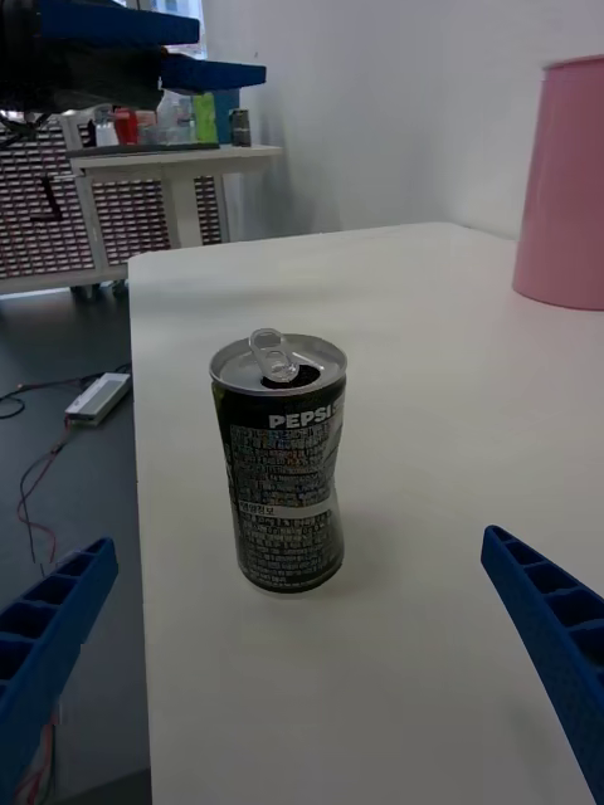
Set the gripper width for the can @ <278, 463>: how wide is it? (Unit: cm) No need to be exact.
I'd say 4 cm.
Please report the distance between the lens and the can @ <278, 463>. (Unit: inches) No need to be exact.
7 in from the camera.
